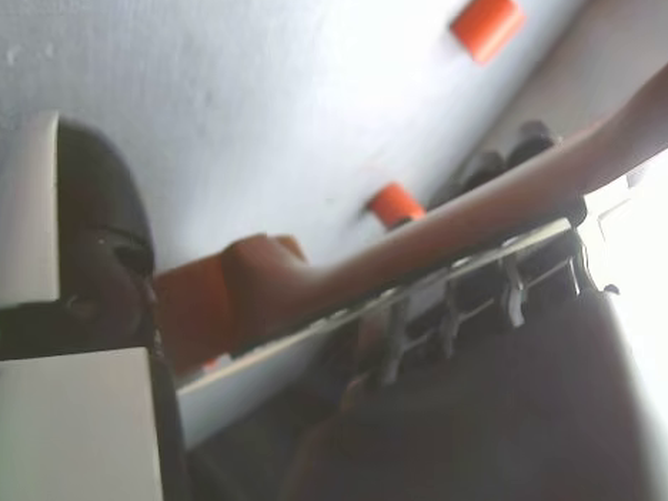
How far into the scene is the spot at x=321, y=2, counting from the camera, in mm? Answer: Around 162 millimetres
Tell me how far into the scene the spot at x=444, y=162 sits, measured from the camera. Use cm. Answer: Around 38.5 centimetres
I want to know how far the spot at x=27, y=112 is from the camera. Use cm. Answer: Around 12.8 centimetres
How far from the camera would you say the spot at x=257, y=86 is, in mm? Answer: Around 176 millimetres
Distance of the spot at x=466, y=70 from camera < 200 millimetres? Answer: No
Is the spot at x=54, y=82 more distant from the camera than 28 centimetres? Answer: No
